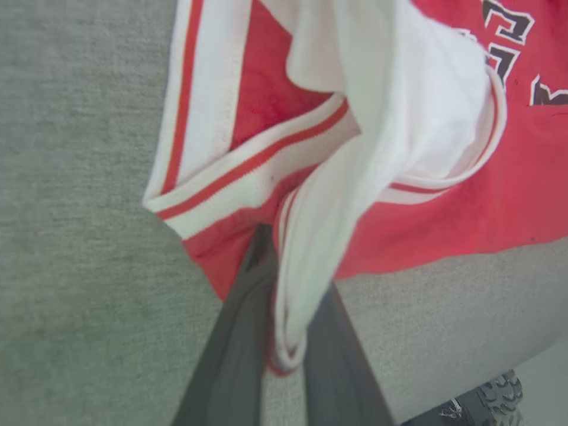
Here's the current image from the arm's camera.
Guess how far the red jersey @ (x=512, y=194) is from the lens. Give it in inches.
6.4 in
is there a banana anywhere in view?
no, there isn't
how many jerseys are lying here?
just one
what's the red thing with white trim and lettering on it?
it's a sports jersey.
Is the point at (x=57, y=357) in excess of 9 in from the lens? Answer yes or no.
no
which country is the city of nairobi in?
kenya
